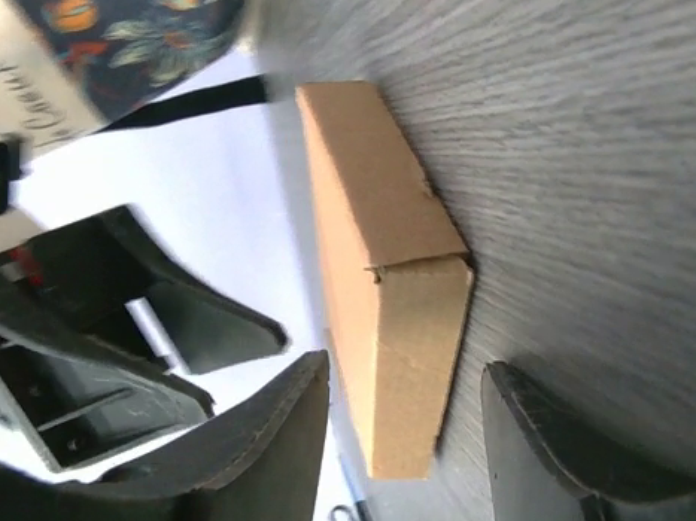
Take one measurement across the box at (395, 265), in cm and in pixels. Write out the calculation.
Physical size ≈ 15.0 cm
Edge pixels: (370, 83), (425, 477)
Size in pixels = √((425 − 370)² + (477 − 83)²) = 398 px
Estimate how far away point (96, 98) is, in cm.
39.3
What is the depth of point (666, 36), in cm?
6.8
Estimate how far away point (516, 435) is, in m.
0.097
